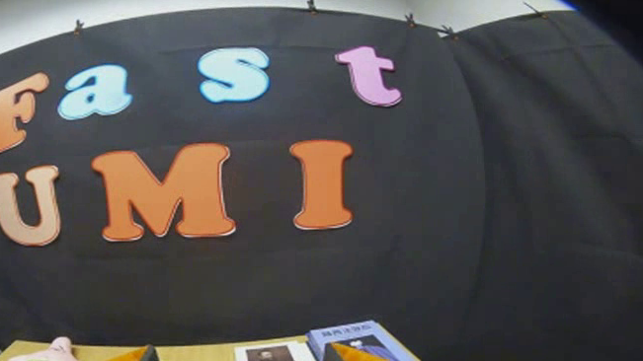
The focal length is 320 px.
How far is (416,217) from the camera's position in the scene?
98.4 centimetres

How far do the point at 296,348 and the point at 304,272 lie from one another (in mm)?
246

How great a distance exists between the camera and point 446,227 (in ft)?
3.345

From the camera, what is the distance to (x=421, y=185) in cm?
99.1

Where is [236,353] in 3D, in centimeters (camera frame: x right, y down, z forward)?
(-19.8, 50.0, 68.5)

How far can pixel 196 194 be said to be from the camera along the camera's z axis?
0.790 metres

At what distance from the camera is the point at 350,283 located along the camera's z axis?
915 millimetres

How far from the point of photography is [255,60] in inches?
33.42

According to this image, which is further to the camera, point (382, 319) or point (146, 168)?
point (382, 319)

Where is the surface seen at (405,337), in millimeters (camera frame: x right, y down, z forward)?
(324, 595, 976)

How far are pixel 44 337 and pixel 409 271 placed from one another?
4.000ft

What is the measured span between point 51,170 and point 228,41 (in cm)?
65.2

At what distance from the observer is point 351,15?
96.0cm

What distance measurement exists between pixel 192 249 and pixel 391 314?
67.2cm

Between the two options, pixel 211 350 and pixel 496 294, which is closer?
pixel 211 350

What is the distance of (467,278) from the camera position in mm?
1052

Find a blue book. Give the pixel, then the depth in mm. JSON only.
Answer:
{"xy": [359, 337], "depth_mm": 736}
